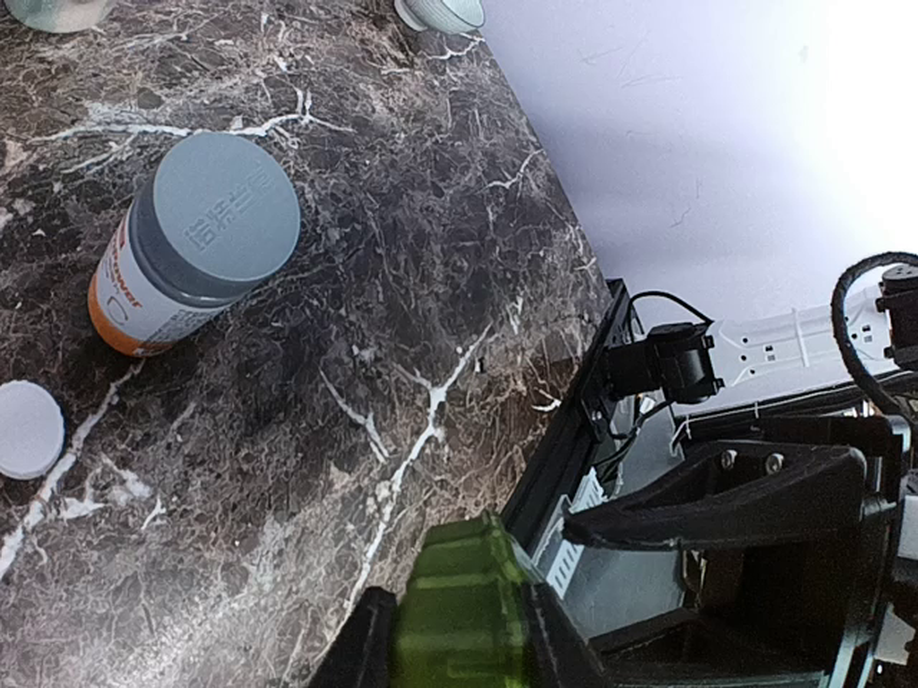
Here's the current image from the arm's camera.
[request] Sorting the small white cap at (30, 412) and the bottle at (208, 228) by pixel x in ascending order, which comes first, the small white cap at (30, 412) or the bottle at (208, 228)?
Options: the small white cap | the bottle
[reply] the small white cap
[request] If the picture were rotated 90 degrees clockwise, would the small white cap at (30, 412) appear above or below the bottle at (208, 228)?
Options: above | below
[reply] above
